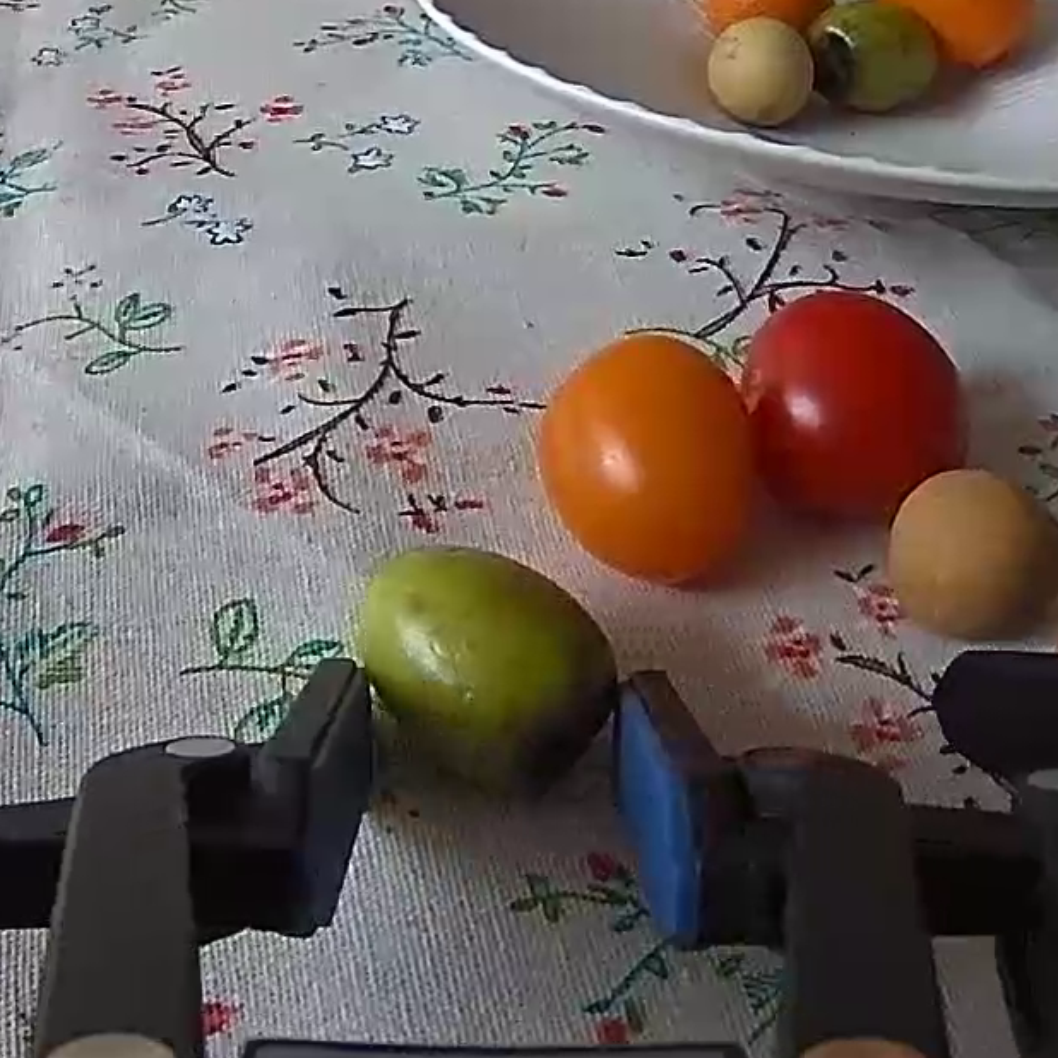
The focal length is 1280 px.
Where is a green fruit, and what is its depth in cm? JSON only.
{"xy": [481, 661], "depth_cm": 14.7}
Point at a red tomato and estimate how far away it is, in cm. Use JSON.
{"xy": [855, 401], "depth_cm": 18.7}
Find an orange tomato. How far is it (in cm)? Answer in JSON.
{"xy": [644, 456], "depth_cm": 18.1}
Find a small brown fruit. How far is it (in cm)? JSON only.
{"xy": [974, 550], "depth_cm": 17.4}
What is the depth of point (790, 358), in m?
0.193
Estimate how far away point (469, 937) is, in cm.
14.5
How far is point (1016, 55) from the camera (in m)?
0.307
